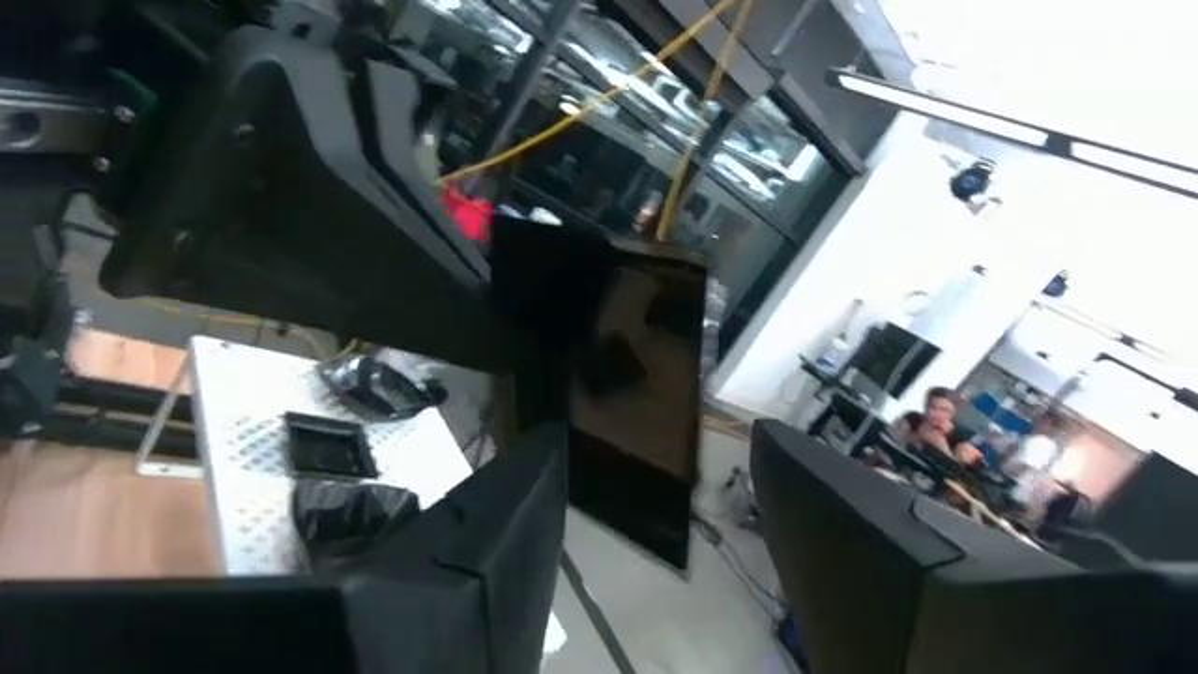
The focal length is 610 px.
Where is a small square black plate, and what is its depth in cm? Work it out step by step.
Position in the image: (326, 440)
Endpoints: (289, 443), (369, 448)
Apparent span = sqrt((369 - 289)^2 + (448 - 443)^2) = 80 px
True span ≈ 5.7 cm
Depth = focal length * true span / apparent span = 610 * 5.7 / 80 = 43.5 cm
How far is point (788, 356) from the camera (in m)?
5.25
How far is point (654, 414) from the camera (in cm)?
10.9
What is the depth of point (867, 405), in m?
3.28
